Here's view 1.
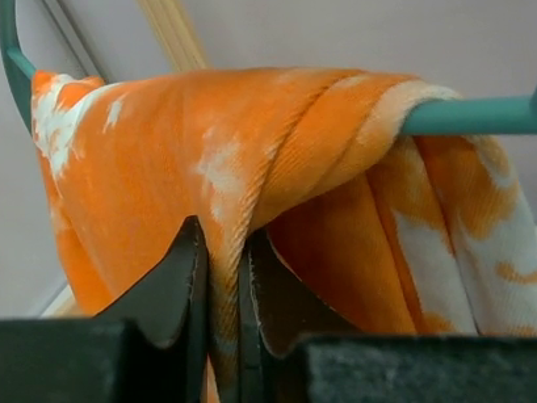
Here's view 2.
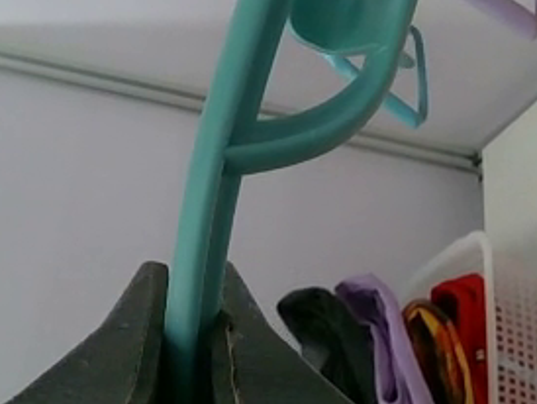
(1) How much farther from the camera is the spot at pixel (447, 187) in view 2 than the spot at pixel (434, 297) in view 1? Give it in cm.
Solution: 107.0 centimeters
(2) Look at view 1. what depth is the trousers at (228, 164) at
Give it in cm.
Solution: approx. 11.6 centimeters
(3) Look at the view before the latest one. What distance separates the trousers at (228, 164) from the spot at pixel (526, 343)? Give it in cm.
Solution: approx. 8.6 centimeters
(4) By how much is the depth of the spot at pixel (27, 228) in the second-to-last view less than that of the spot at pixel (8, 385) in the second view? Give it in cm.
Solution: 24.1 centimeters
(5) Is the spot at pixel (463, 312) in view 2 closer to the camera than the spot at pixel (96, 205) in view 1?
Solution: no
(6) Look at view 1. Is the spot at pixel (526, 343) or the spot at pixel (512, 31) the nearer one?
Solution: the spot at pixel (526, 343)
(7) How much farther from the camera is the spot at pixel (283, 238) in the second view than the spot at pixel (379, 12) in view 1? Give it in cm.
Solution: 59.4 centimeters
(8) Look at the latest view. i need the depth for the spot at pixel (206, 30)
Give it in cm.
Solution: approx. 99.4 centimeters
